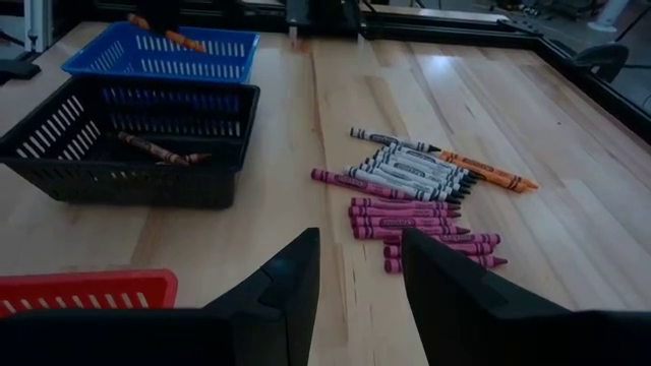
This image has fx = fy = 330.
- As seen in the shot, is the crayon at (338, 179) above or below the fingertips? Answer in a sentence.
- In the shot, the crayon at (338, 179) is above the fingertips.
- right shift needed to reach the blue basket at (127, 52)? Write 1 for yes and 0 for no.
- 0
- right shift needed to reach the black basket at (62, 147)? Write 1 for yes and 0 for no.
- 0
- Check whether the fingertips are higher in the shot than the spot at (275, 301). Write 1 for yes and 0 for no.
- 1.
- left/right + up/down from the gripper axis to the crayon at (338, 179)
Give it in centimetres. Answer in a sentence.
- To center the crayon at (338, 179) on the tool axis, the gripper moves 0.3 centimetres left and 3.9 centimetres down.
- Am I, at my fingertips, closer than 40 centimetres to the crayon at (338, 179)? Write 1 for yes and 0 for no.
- 1
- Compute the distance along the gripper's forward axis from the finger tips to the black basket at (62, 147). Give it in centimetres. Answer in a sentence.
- Along the gripper's pointing direction, the black basket at (62, 147) lies ahead of the fingertips by 14.7 centimetres.
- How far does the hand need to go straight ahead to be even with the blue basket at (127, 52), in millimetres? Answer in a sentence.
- Measured along the approach axis, the fingertips are short of the blue basket at (127, 52) by 284 millimetres.
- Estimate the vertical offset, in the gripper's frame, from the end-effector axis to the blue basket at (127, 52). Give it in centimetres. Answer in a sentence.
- The gripper's vertical error to the blue basket at (127, 52), expressed in its own frame, is 6.5 centimetres up.
